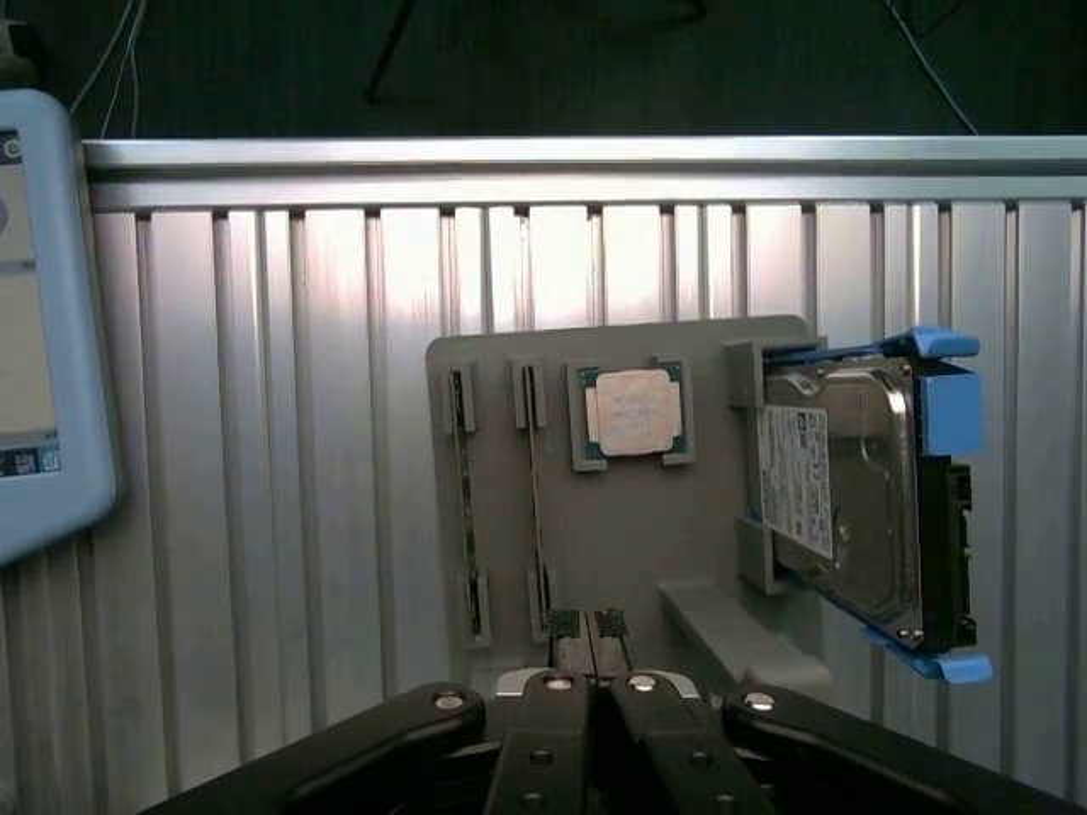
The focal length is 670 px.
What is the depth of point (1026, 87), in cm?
124.3
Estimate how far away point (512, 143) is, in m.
0.359
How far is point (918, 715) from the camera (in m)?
0.386
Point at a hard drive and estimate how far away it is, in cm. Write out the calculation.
Location: (861, 505)
Opposite edges: (860, 359), (870, 625)
Span in pixels = √((870 − 860)² + (625 − 359)²) = 266 px
True span ≈ 9.9 cm
Depth = focal length × true span ÷ span in pixels = 670 × 9.9 ÷ 266 = 24.9 cm
